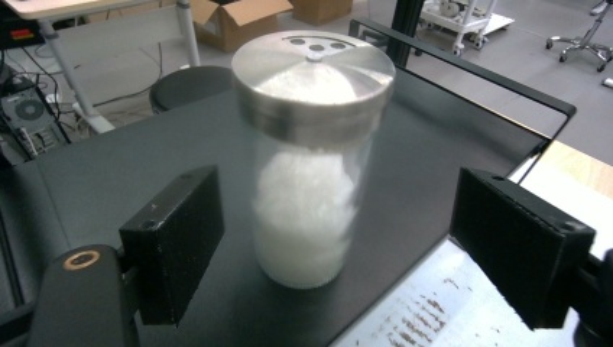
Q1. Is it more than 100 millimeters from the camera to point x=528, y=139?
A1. Yep

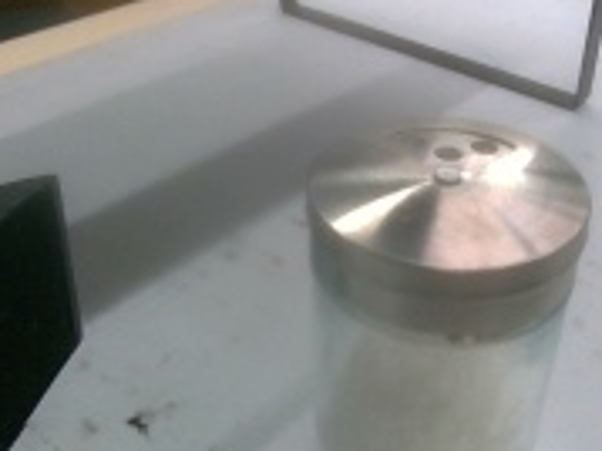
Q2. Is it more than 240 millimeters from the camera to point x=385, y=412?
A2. Nope

